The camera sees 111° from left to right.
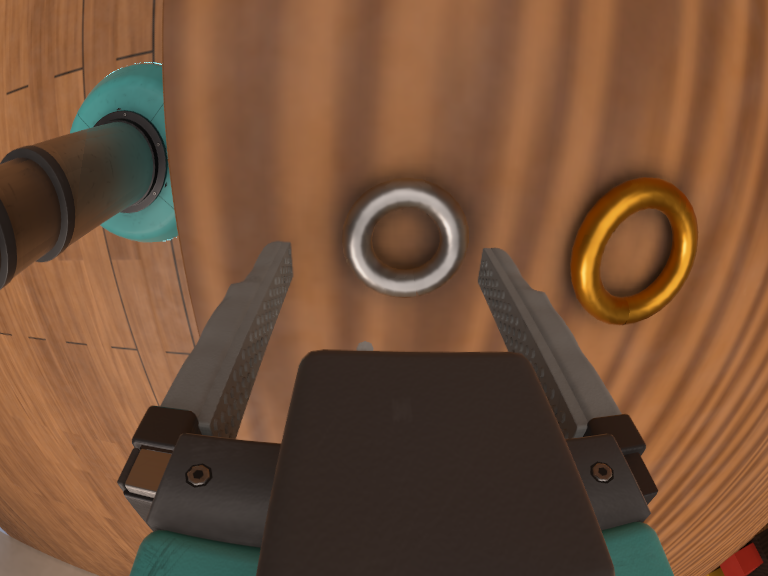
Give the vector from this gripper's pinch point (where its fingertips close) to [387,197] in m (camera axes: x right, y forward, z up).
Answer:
(0.000, -0.001, 0.028)

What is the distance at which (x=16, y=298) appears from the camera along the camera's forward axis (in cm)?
115.1

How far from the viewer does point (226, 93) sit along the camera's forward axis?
154 millimetres

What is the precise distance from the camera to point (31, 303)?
3.823 feet

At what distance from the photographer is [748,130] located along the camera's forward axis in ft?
0.52

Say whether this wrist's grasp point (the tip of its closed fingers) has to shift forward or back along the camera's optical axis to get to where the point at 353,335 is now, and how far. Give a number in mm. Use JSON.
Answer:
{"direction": "forward", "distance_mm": 49}

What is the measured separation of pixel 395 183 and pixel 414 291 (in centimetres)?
5.3

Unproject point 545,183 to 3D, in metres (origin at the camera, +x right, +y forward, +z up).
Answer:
(0.079, 0.179, 0.051)

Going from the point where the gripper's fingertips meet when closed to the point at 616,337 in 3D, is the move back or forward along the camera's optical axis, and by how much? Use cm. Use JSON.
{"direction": "forward", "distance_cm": 5.8}

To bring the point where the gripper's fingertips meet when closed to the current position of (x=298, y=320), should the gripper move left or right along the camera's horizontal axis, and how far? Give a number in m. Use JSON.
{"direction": "left", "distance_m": 0.048}

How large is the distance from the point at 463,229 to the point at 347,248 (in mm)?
53

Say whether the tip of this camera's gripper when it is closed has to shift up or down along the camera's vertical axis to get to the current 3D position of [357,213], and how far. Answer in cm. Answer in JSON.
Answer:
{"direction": "up", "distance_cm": 2.1}

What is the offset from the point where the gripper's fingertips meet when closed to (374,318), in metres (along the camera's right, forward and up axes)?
(-0.006, 0.044, -0.028)

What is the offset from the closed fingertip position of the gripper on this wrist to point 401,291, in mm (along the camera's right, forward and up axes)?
(7, 21, -13)

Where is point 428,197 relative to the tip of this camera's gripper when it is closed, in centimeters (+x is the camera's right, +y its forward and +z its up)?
(1.8, -0.1, 2.8)

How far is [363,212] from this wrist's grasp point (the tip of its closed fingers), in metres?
0.02

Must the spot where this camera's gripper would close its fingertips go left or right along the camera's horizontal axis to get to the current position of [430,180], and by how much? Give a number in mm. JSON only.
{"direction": "right", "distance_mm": 20}

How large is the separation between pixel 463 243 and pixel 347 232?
5.3cm

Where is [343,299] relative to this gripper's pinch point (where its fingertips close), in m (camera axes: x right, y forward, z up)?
(-0.022, 0.038, -0.017)

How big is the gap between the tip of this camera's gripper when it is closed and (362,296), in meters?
0.04
